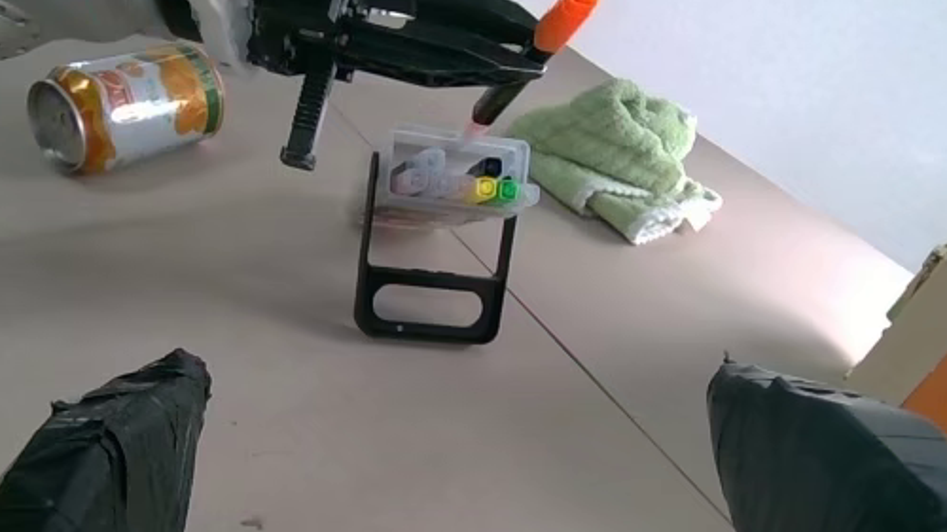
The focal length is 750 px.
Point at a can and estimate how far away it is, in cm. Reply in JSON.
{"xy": [105, 114], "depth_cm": 39.9}
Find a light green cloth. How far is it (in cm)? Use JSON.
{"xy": [608, 152], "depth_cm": 52.2}
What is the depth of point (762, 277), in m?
0.500
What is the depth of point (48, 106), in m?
0.405
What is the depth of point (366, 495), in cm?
27.7
